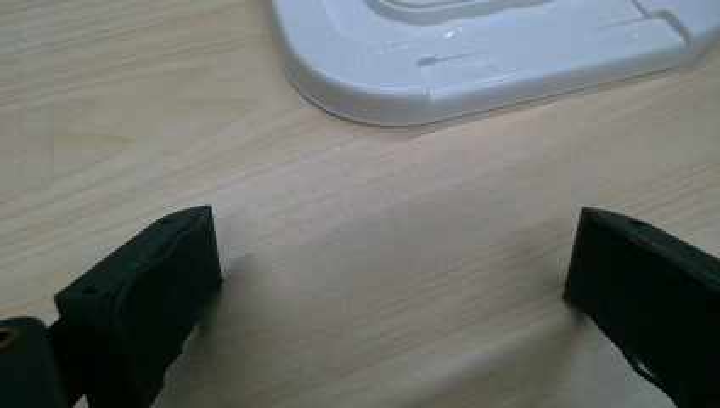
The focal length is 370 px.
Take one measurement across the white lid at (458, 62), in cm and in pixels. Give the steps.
True size ≈ 14.0 cm
Opposite edges: (284, 62), (683, 62)
Size in the image = 683 − 284 = 399 px
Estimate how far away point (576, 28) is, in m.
0.13
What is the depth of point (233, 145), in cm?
11.9
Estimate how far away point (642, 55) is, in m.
0.12
